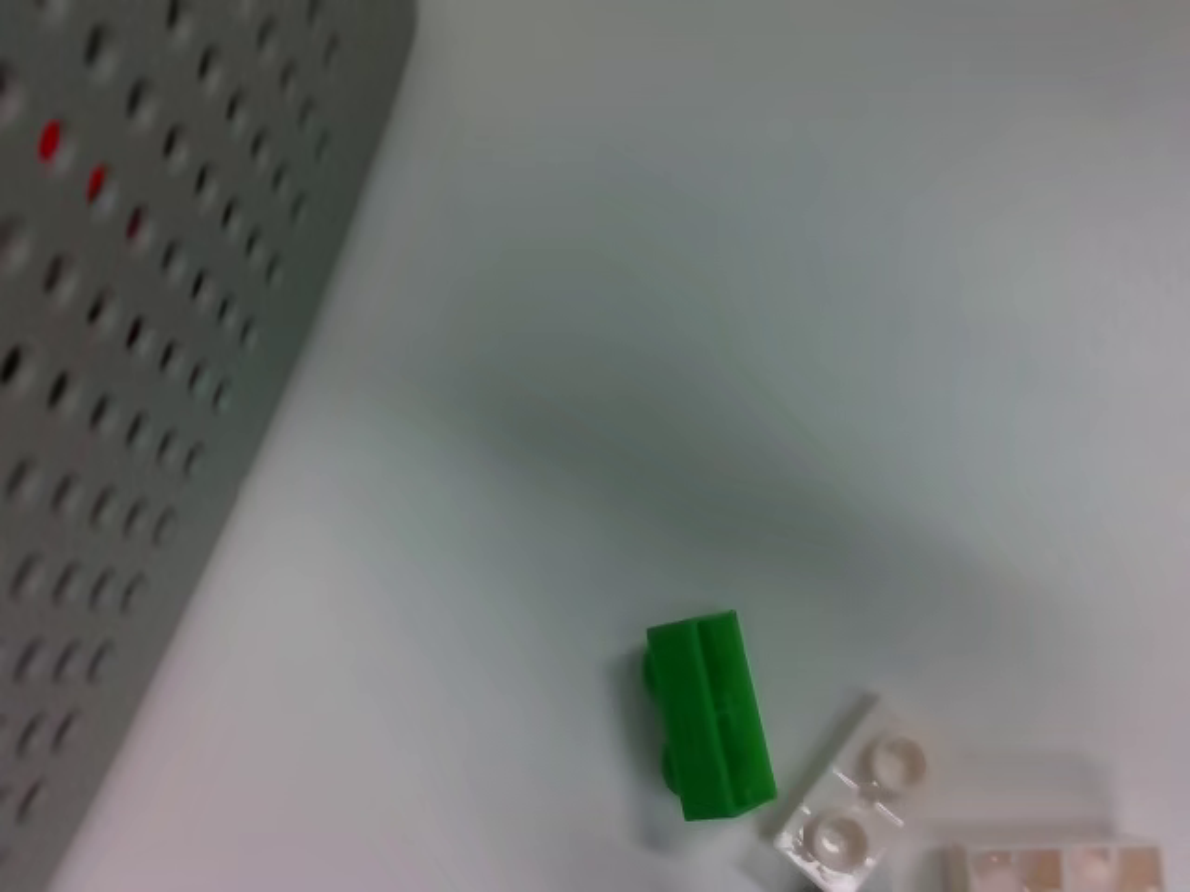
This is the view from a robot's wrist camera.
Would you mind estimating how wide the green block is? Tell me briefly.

The breadth of the green block is about 1.6 cm.

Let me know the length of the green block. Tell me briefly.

Tip to tip, the green block measures about 3.1 cm.

